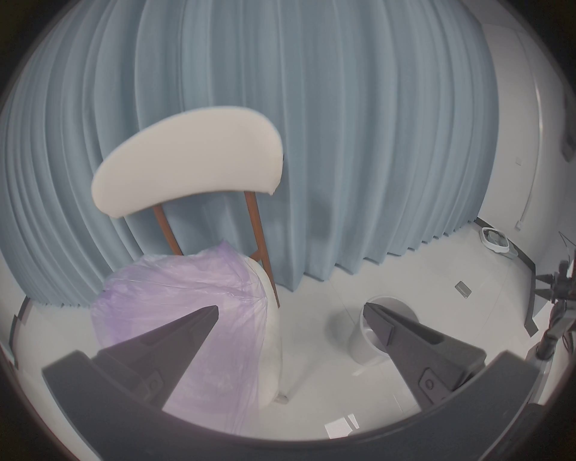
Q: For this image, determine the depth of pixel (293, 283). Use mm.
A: Looks like 766 mm.
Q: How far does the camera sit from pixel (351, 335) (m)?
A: It's 0.555 m away.
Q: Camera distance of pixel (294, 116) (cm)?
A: I'd say 39.5 cm.
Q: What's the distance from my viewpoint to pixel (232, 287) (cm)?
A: Pixel (232, 287) sits about 32.7 cm away.
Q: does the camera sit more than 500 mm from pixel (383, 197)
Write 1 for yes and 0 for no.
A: 1
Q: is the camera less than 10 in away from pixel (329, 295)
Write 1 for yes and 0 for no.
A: 0
